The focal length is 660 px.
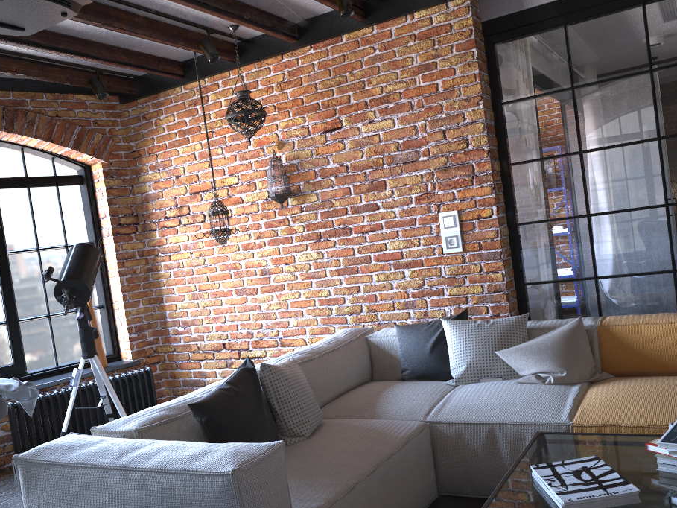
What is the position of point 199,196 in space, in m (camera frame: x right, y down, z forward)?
(-1.07, -0.44, 5.09)

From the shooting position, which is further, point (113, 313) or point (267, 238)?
point (113, 313)

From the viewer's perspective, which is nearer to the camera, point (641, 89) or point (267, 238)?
point (641, 89)

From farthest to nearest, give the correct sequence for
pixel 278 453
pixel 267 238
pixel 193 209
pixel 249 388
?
1. pixel 193 209
2. pixel 267 238
3. pixel 249 388
4. pixel 278 453

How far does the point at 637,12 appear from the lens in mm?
3676

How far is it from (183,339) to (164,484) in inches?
133

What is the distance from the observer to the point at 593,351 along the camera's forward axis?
11.1 feet

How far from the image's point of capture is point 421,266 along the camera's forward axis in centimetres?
423

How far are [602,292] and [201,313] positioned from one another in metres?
2.95

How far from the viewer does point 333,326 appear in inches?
181

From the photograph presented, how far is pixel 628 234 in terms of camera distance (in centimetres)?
379

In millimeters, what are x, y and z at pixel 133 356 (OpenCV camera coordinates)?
(-1641, 821, 5296)

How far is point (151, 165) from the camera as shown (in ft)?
17.4

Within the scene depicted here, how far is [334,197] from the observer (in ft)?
14.8

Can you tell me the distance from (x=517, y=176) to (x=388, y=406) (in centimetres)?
170

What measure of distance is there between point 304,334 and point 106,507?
8.77 feet

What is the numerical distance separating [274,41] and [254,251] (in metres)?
1.48

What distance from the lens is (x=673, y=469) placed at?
199 cm

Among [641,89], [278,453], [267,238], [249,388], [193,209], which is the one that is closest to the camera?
[278,453]

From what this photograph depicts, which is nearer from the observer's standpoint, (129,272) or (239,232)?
(239,232)

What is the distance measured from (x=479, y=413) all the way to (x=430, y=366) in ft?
2.23

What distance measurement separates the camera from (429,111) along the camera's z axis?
4.11m

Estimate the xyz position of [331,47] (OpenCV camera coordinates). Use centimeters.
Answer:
(-4, -137, 441)
